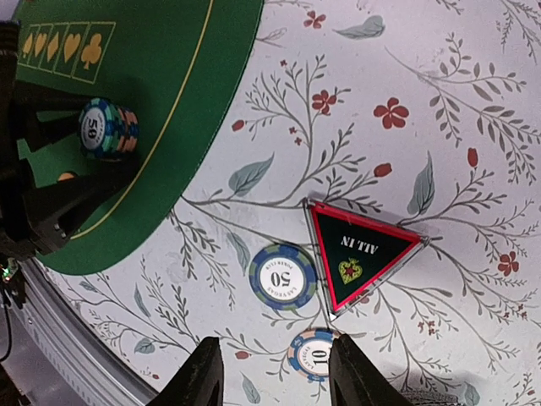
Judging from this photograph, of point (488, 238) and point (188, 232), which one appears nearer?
point (488, 238)

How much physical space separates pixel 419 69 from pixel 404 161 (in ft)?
0.16

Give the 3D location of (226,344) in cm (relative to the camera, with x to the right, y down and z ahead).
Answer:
(-3.1, 9.8, 17.9)

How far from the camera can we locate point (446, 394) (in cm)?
13.3

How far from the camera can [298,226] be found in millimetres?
154

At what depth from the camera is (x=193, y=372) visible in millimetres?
69

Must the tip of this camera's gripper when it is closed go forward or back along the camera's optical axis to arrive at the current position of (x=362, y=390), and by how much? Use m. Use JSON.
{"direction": "back", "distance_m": 0.033}

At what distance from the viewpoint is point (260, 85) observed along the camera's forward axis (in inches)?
6.00

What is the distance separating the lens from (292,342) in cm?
16.2

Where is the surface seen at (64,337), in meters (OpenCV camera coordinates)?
(-0.253, 0.166, 0.261)

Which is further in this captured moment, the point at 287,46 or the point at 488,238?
the point at 287,46

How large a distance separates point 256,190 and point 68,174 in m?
0.18

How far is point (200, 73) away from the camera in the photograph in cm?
16.2

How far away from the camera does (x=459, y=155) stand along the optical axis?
12.3cm

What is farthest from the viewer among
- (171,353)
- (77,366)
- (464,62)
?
(77,366)

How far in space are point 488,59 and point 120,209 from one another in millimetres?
256

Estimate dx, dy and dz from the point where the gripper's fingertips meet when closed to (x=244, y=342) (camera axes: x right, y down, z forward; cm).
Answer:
(-1.9, 4.0, 8.1)

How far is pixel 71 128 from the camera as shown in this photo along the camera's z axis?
0.594 ft

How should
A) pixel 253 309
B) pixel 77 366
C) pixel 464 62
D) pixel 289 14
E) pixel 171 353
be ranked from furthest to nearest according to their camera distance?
pixel 77 366 → pixel 171 353 → pixel 253 309 → pixel 289 14 → pixel 464 62

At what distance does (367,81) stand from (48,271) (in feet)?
1.16

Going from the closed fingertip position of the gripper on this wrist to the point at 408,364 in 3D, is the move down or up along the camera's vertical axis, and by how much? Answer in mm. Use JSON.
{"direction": "down", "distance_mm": 45}

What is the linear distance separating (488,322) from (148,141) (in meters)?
0.24

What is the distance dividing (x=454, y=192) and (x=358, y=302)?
0.08 m

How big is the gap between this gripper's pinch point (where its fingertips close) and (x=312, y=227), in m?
0.07

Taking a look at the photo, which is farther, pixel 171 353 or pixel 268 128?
pixel 171 353

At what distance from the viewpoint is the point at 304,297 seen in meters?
0.15

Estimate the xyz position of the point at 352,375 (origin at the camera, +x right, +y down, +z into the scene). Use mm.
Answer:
(22, 49, 69)
